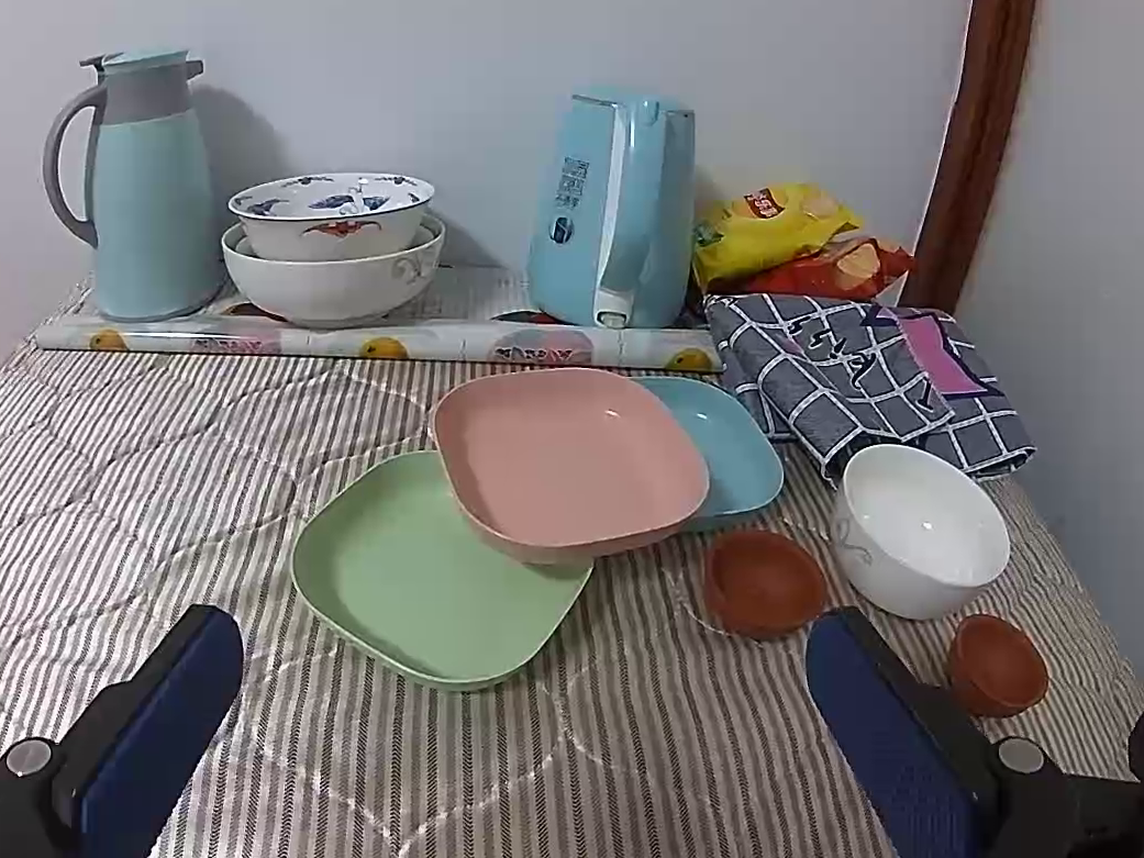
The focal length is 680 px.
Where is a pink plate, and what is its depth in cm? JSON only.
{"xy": [569, 463], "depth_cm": 39.6}
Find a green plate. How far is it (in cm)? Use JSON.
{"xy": [418, 590], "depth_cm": 35.1}
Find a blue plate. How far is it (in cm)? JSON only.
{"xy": [730, 450], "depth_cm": 45.6}
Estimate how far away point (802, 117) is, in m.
0.632
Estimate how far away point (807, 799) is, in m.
0.266
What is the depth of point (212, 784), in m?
0.247
